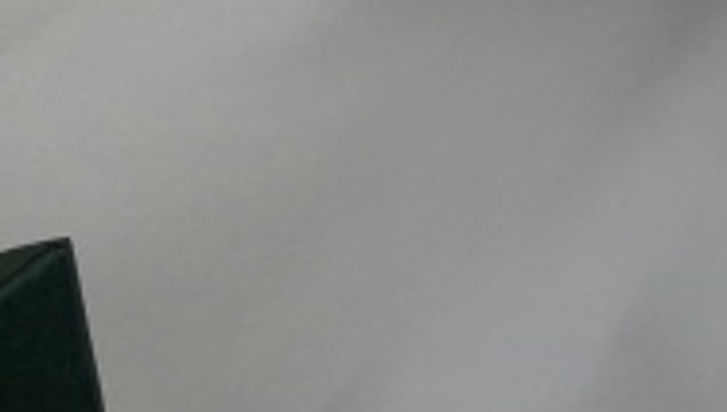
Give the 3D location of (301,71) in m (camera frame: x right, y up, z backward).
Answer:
(-0.013, 0.029, -0.188)

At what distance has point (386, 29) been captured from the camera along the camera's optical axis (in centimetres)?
19.7

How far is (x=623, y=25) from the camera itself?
198 mm

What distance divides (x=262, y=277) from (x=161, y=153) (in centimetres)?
3.7

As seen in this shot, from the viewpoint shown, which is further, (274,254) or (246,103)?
(246,103)

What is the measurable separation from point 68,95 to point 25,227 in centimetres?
3.4

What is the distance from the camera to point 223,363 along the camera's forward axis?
0.143 m

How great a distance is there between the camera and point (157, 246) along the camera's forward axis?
15.9cm

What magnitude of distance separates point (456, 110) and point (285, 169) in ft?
0.126

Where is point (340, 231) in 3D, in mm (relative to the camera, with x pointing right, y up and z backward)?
(-4, -5, -161)

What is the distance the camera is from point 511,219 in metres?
0.162

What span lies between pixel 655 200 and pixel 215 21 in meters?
0.105

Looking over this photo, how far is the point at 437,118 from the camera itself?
179 millimetres

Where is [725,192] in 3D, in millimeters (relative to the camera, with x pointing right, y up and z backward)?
(73, 3, -165)

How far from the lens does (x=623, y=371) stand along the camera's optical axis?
14.0 cm

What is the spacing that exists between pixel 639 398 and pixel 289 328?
2.41 inches

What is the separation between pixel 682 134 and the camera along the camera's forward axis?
0.576ft

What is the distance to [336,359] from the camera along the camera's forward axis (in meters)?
0.143

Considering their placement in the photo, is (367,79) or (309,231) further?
(367,79)

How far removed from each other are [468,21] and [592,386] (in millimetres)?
95
